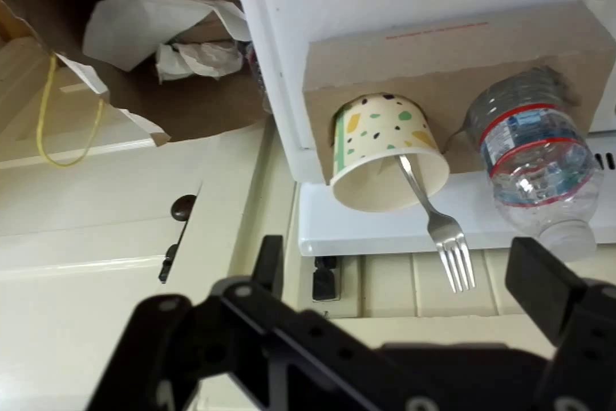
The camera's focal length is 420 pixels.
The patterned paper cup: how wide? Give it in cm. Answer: My estimate is 7.9 cm.
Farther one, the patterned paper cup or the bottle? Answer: The patterned paper cup, it's more distant.
